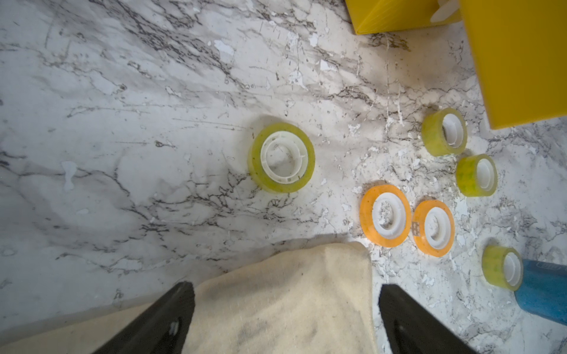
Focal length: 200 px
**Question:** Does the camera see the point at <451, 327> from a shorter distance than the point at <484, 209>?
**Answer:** Yes.

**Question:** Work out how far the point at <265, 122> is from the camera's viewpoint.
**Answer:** 159 millimetres.

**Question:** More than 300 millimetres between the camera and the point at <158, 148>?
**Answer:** No.

